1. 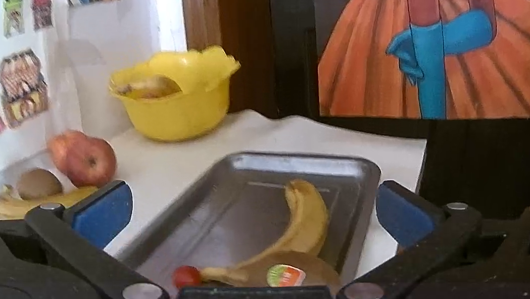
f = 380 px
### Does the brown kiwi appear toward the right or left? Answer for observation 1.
Left.

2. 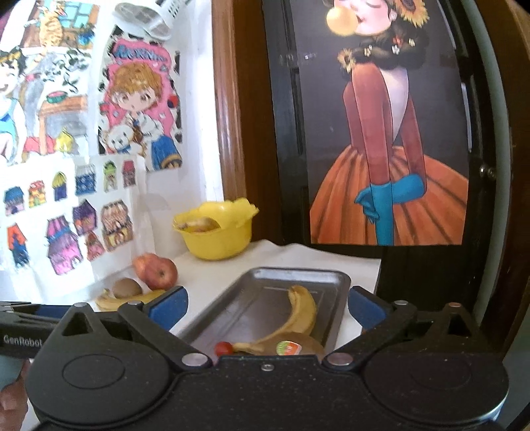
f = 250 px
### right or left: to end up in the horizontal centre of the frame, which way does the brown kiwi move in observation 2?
Right.

